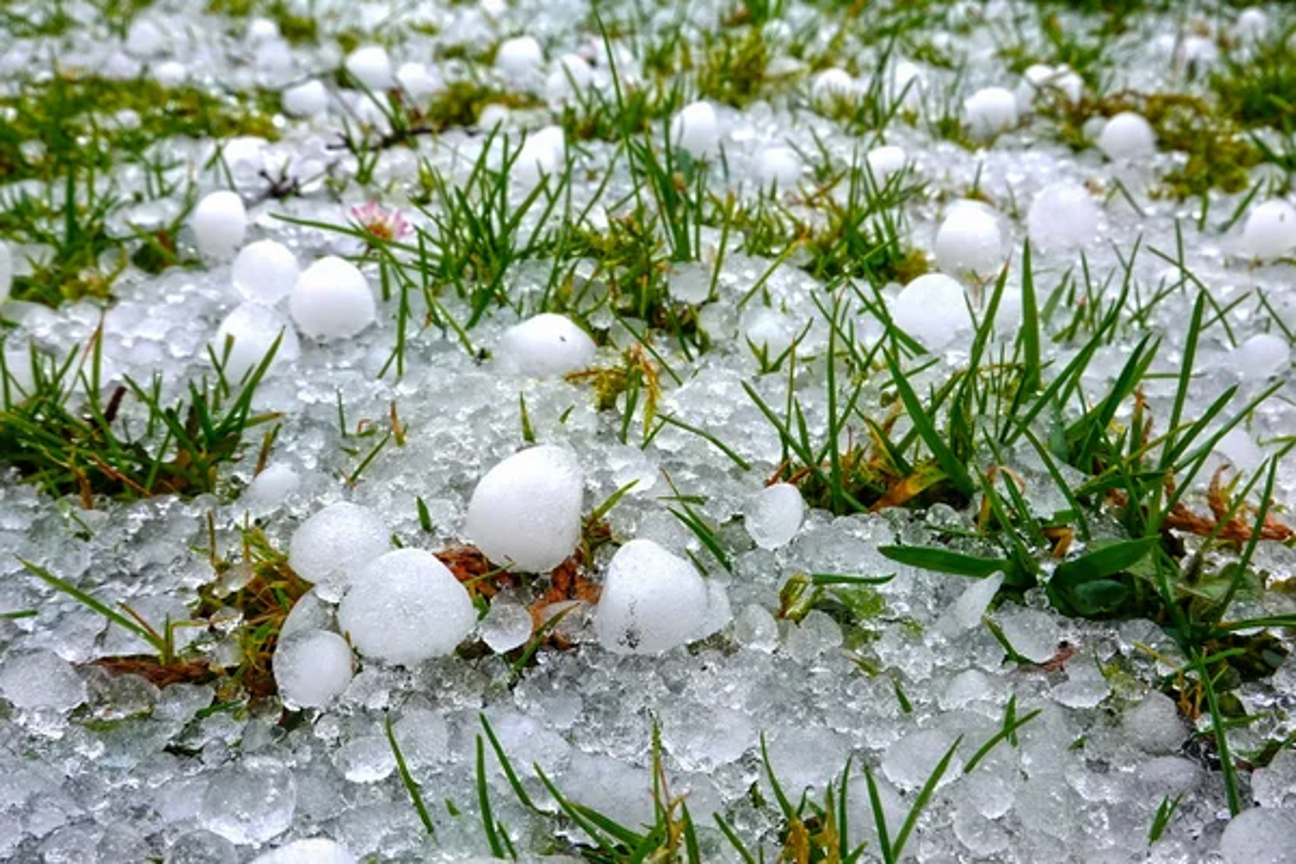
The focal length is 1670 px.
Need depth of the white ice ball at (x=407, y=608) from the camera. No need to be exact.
Approx. 0.17 m
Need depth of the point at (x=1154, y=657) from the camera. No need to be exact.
Approx. 0.18 m
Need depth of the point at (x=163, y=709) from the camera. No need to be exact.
Approx. 0.18 m
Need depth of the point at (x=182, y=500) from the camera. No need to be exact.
Approx. 0.20 m
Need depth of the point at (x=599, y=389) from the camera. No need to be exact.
Approx. 0.21 m
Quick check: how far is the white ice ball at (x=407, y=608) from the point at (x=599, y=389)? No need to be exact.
Approx. 0.05 m
